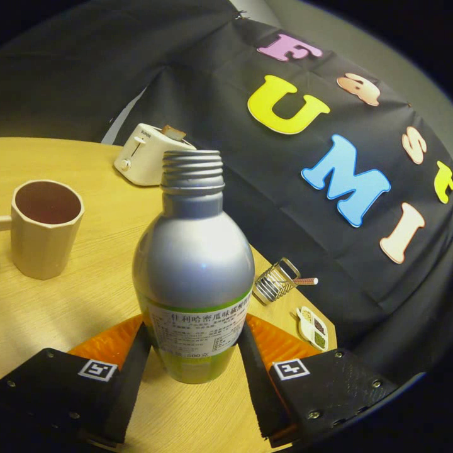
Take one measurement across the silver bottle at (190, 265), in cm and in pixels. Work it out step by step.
Actual size ≈ 5.6 cm
Edges: (133, 280), (251, 251)
Size in pixels = √((251 - 133)² + (280 - 251)²) = 122 px
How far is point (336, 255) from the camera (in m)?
0.644
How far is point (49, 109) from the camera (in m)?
0.531
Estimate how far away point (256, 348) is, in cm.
9.4
